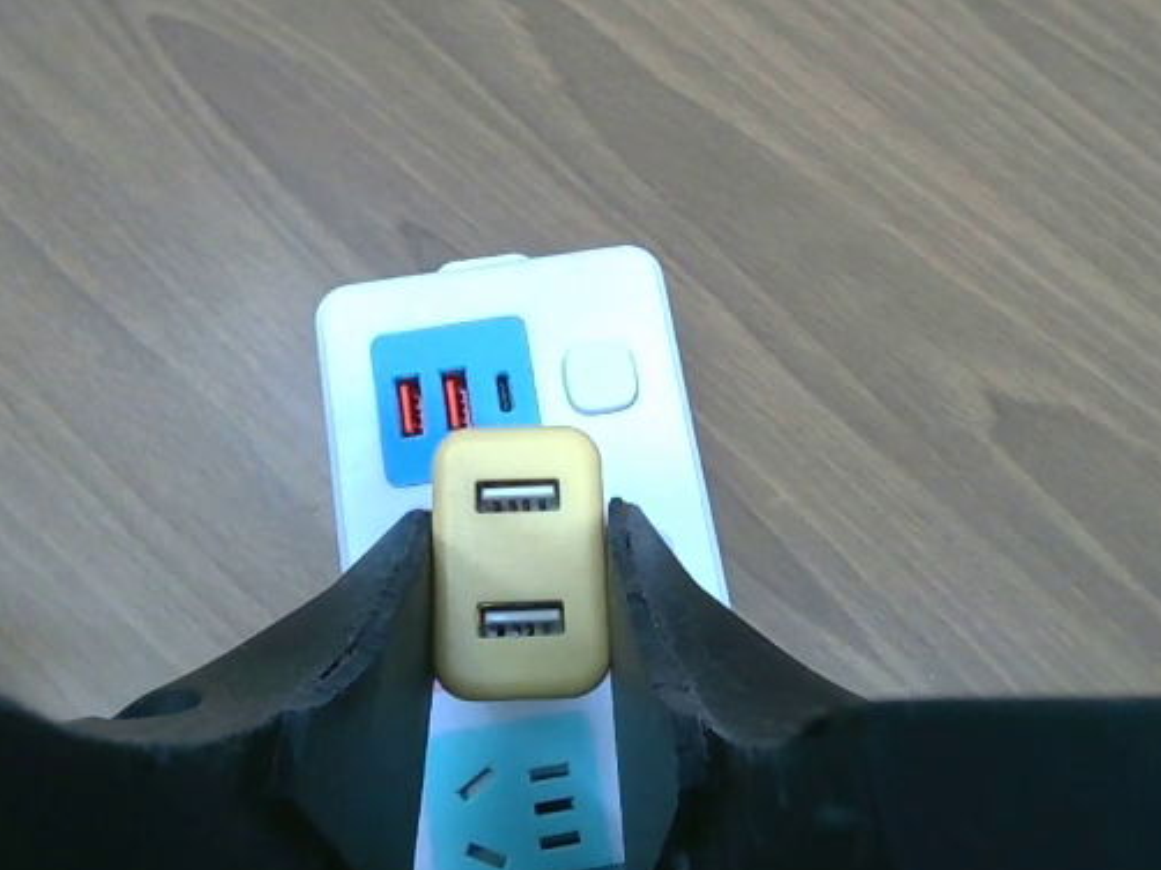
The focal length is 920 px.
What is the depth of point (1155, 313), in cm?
23.9
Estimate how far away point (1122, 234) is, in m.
0.24
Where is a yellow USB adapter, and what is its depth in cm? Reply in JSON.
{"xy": [519, 491], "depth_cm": 13.8}
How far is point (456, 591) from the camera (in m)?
0.13
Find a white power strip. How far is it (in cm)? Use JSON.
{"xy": [519, 808], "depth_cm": 17.7}
